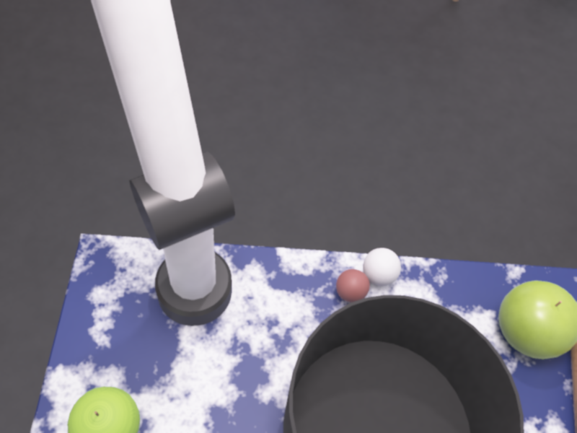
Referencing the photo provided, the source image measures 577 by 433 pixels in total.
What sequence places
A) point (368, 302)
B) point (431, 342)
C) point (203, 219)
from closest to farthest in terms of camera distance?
point (203, 219)
point (368, 302)
point (431, 342)

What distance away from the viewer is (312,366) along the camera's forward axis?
2.029 ft

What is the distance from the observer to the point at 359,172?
1.65 meters

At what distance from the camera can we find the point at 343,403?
0.60 m

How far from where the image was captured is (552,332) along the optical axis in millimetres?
590

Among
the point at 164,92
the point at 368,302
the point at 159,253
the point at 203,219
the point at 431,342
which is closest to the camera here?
the point at 164,92

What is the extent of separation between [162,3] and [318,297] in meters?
0.39

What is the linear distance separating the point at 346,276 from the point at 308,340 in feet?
0.46

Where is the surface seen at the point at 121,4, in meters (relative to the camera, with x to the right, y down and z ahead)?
(-0.100, -0.127, 0.352)

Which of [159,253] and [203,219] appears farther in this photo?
[159,253]

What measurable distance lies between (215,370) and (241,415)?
0.05m

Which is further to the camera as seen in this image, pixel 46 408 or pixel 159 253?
pixel 159 253

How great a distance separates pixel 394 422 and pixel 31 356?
996 millimetres

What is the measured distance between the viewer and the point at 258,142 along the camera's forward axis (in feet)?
5.50

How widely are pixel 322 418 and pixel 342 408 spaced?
0.02 metres

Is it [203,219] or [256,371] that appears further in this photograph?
[256,371]

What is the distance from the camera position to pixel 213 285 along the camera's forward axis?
618mm

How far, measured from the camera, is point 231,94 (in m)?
1.76

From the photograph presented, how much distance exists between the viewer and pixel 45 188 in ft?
5.06

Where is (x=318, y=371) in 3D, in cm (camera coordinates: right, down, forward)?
(3.1, 16.2, 61.6)

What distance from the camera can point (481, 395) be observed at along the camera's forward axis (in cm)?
56.8

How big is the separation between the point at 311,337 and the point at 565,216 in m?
1.34

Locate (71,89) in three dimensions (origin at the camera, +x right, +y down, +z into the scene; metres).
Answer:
(-0.638, -0.374, 1.724)
